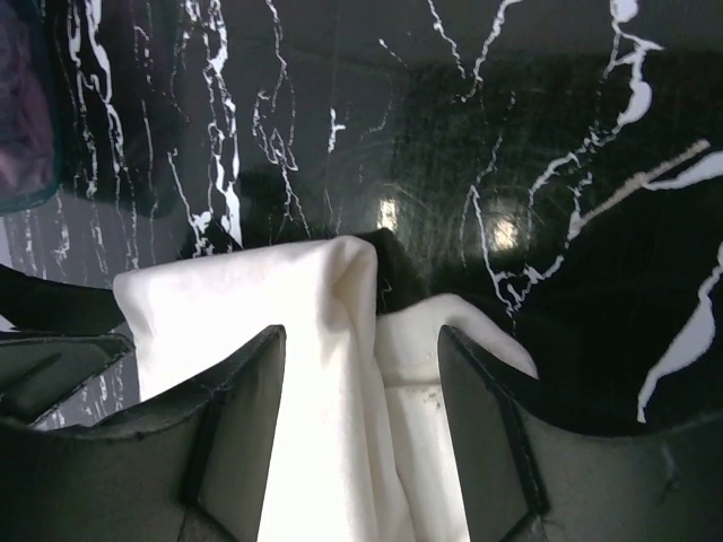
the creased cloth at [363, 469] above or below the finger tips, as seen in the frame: below
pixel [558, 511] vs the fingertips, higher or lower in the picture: lower
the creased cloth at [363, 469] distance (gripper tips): 2 in
